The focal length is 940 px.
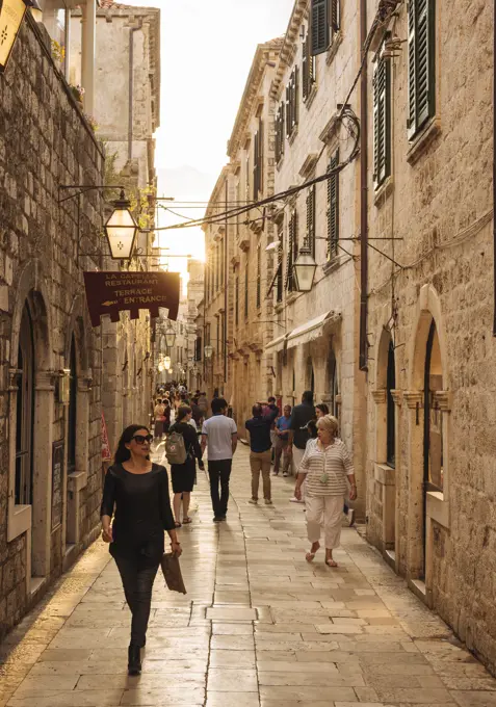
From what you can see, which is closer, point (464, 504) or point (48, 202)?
point (464, 504)

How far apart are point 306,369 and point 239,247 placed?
1670 centimetres

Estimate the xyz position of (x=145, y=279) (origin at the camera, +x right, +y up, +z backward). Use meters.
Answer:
(-1.19, 0.86, -10.92)

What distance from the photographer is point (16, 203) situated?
7.34m

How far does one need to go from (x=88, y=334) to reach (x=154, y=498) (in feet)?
19.7

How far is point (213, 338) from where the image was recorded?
49.9 metres

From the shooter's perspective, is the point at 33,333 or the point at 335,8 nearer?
the point at 33,333

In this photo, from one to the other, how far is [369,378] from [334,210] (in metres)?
4.74

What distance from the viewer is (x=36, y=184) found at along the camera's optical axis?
8219 millimetres

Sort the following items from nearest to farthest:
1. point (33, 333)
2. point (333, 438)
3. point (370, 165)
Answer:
point (33, 333) → point (333, 438) → point (370, 165)

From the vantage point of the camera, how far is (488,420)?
21.0ft

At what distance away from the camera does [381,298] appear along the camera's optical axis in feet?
38.4

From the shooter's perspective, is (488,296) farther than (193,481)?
No

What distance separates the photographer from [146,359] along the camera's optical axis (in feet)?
105

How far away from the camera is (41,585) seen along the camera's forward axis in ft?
28.0

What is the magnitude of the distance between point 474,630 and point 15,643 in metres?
3.37

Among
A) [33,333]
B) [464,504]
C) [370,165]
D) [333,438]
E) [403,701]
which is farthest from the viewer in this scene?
[370,165]

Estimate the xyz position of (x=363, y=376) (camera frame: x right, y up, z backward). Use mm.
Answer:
(1784, -362, -14555)

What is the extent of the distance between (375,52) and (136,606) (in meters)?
8.27

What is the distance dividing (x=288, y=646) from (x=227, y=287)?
3543 cm

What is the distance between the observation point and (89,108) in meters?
12.8

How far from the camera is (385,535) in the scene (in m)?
11.0

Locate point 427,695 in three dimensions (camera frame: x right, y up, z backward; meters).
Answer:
(1.12, -2.13, -5.87)
